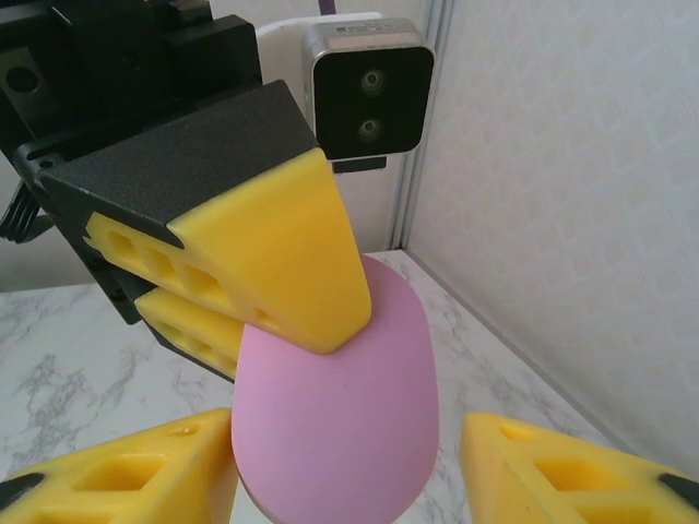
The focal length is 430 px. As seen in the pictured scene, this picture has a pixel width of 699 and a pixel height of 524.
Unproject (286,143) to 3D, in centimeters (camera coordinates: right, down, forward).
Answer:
(-1.1, -2.1, 7.5)

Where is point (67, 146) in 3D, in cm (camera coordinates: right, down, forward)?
(-6.3, -2.5, 9.3)

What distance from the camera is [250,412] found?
0.253 ft

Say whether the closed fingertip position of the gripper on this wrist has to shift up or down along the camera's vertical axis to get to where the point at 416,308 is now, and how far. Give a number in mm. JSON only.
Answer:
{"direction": "up", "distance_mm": 26}

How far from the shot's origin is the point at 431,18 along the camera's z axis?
71.8 cm

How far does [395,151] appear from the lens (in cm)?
16.5

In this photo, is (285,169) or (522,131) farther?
(522,131)

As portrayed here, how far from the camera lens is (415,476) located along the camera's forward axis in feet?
0.257

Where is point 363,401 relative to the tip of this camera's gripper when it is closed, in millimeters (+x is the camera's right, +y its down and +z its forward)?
(1, -10, -14)

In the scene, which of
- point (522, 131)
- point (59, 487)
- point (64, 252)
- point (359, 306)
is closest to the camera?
point (59, 487)

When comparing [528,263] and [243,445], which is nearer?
[243,445]

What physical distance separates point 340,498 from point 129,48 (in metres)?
0.104

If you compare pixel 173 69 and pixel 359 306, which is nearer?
pixel 359 306

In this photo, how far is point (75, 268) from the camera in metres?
0.696

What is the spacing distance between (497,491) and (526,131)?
1.973ft

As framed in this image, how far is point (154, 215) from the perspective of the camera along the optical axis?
67 mm

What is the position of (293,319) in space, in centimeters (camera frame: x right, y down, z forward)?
(-1.0, 1.0, 7.5)

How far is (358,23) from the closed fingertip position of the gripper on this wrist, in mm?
128

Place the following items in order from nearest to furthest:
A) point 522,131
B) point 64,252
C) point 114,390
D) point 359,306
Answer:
point 359,306 → point 114,390 → point 522,131 → point 64,252

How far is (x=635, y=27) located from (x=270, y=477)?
556 mm

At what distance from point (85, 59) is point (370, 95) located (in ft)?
0.281

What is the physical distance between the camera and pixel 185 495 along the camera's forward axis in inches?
2.53

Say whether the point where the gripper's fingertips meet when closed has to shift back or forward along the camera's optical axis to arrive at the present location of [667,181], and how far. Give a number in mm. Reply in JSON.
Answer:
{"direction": "forward", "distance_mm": 332}

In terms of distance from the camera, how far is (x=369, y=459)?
77mm

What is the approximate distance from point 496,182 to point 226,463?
645mm

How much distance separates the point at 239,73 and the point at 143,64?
2.3cm

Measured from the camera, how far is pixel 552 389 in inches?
22.80
